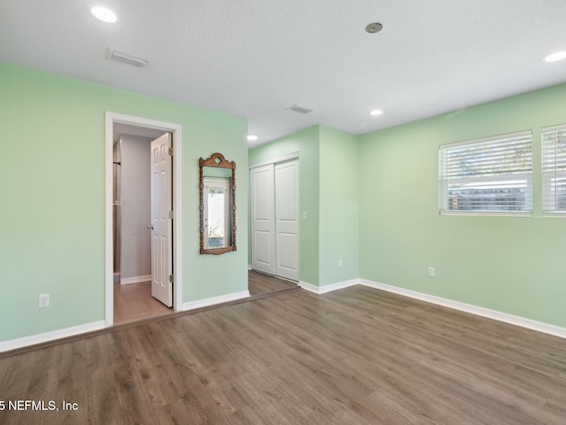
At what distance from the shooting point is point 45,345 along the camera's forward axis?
259 cm

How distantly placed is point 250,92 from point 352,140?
2226 mm

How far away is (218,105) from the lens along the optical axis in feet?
11.5

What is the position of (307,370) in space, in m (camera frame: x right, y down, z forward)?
(0.19, 1.22, 2.22)

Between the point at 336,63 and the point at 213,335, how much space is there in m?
2.78

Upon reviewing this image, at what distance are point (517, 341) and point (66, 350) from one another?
13.5 feet

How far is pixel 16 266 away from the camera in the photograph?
2557 mm

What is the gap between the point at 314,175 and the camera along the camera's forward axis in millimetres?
4349

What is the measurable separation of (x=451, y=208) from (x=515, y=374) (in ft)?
6.77

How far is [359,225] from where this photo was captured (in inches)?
190

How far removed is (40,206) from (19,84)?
1.09 metres

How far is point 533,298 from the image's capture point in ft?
9.79

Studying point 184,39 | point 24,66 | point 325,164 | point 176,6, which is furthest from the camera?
point 325,164

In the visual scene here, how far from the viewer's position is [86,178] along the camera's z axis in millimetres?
2874

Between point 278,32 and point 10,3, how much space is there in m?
1.68

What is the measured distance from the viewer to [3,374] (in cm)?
216

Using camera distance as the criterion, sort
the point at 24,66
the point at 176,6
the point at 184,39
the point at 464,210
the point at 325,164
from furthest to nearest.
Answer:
the point at 325,164 → the point at 464,210 → the point at 24,66 → the point at 184,39 → the point at 176,6

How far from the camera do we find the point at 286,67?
258cm

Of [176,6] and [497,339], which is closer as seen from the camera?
[176,6]

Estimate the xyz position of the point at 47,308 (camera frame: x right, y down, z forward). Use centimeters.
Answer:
(-218, 88, 269)

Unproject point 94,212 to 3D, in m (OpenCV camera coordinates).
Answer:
(-1.90, 0.00, 2.91)

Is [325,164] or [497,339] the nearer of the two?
[497,339]

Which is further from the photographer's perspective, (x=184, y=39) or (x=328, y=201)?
(x=328, y=201)
